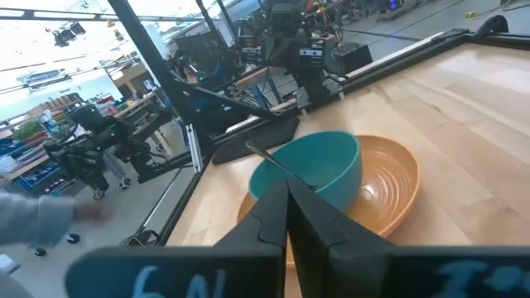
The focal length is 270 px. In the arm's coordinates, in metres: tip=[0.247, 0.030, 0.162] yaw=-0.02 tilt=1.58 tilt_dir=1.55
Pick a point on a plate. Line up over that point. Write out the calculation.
Plate: at (379, 209)
Going straight down, the gripper lands: below the image
Error right in the image ~ 0.058 m
Error up in the image ~ 0.177 m
Image right, in the arm's axes = (cos(yaw), sin(yaw)) = (cos(-0.02), sin(-0.02)) = (1.000, -0.020)
Image up, in the arm's axes = (-sin(yaw), cos(yaw)) = (0.020, 1.000)
Move = error right * image right + error up * image up = 0.058 * (1.000, -0.020) + 0.177 * (0.020, 1.000) = (0.062, 0.176) m
Target = tip + move = (0.247, 0.030) + (0.062, 0.176) = (0.309, 0.206) m
Distance to move = sqrt(0.062**2 + 0.176**2) = 0.187 m
Lined up to begin with (within 0.02 m)? 0.187 >= 0.02, so no
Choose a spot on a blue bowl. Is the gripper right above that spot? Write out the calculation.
Blue bowl: at (320, 156)
Going straight down, the gripper lands: below the image
Error right in the image ~ 0.024 m
Error up in the image ~ 0.287 m
Image right, in the arm's axes = (cos(yaw), sin(yaw)) = (cos(-0.02), sin(-0.02)) = (1.000, -0.020)
Image up, in the arm's axes = (-sin(yaw), cos(yaw)) = (0.020, 1.000)
Move = error right * image right + error up * image up = 0.024 * (1.000, -0.020) + 0.287 * (0.020, 1.000) = (0.030, 0.287) m
Target = tip + move = (0.247, 0.030) + (0.030, 0.287) = (0.277, 0.317) m
Distance to move = sqrt(0.030**2 + 0.287**2) = 0.289 m
Lined up (within 0.02 m)? 0.289 >= 0.02, so no
